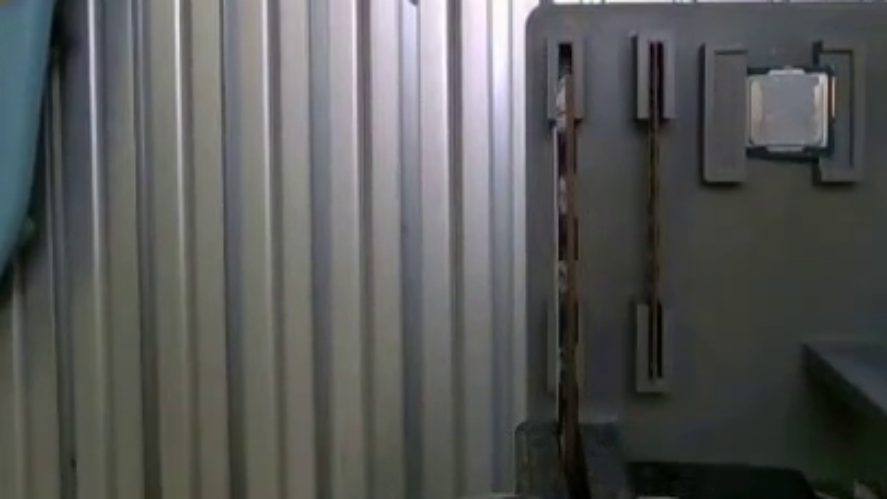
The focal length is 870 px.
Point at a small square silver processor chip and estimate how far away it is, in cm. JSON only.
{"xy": [789, 110], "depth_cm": 35.2}
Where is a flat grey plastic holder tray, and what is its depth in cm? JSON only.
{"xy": [767, 329], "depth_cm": 36.3}
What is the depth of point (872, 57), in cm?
35.6
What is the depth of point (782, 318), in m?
0.363
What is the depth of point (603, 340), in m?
0.366
